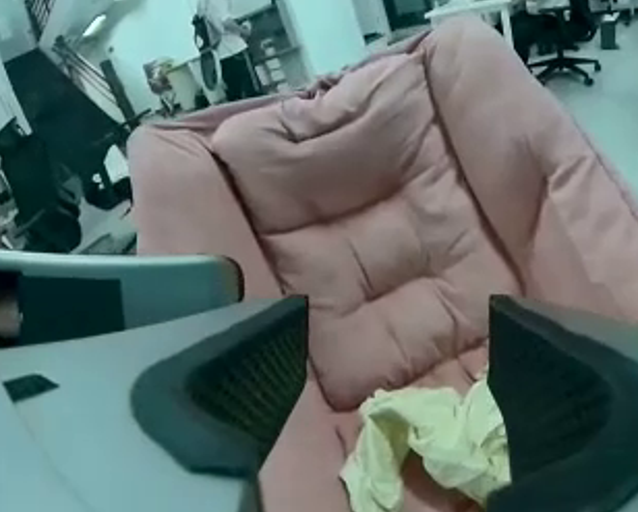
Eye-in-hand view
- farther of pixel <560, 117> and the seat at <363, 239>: The seat at <363, 239>
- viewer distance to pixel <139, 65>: 5050 mm
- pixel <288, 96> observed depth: 462 mm
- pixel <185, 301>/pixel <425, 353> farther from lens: Pixel <425, 353>
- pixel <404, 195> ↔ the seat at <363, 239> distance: 95 mm
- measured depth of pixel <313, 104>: 440 mm
